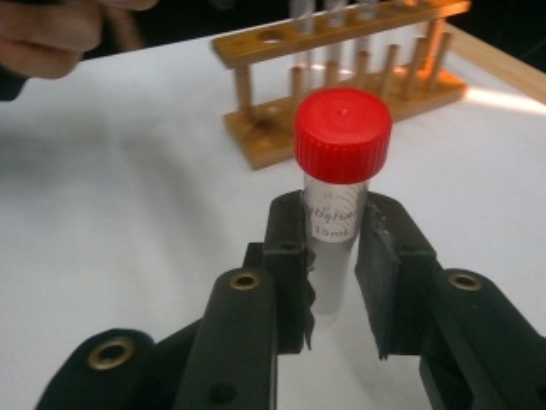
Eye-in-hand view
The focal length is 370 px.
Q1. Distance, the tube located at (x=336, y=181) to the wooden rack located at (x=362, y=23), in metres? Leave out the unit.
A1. 0.283

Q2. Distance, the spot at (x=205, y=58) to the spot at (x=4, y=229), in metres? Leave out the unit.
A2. 0.276

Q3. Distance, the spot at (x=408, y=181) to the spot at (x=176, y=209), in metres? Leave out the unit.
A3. 0.184

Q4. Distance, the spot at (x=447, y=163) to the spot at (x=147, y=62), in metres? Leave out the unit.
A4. 0.349

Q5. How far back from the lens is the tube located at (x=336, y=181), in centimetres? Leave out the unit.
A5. 6.6

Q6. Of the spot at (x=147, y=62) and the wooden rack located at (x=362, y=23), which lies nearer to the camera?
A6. wooden rack located at (x=362, y=23)

